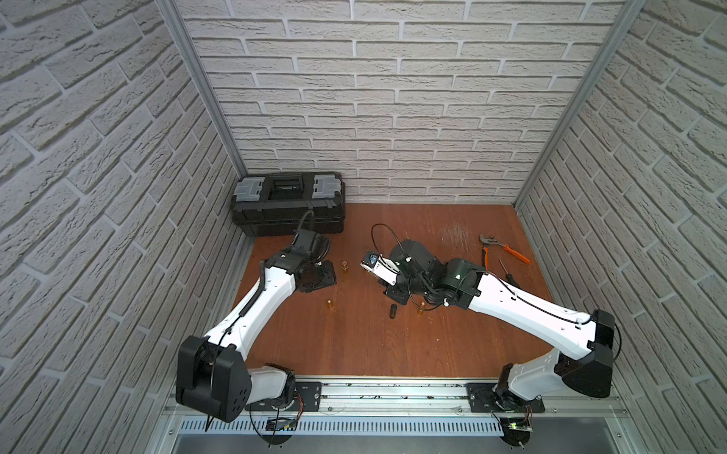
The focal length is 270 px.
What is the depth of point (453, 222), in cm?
116.7
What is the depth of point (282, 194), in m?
1.029
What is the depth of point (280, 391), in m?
0.631
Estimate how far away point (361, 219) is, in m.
1.194
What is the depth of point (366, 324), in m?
0.889
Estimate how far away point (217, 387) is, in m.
0.402
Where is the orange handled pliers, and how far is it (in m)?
(490, 241), 1.087 m
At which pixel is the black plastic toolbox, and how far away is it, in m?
(273, 203), 0.990 m
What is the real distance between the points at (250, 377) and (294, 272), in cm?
19.6
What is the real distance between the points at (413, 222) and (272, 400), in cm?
79.2
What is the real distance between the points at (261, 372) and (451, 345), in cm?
55.5
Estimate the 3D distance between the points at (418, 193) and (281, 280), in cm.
84.2
